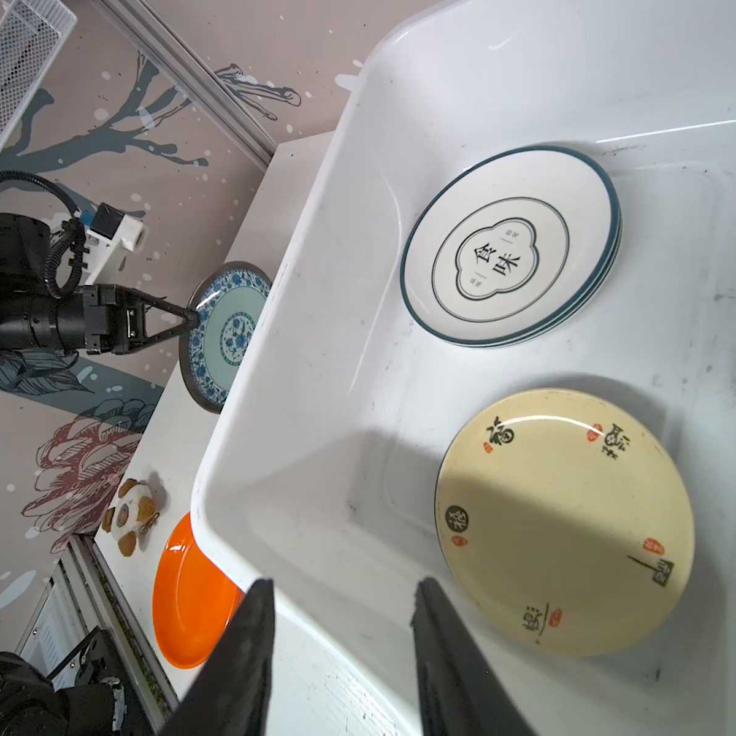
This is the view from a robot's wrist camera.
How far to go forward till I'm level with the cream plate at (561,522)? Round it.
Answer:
0.13 meters.
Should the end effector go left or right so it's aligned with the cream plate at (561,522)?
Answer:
Right.
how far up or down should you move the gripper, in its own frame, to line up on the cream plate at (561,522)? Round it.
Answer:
Down 0.12 meters.
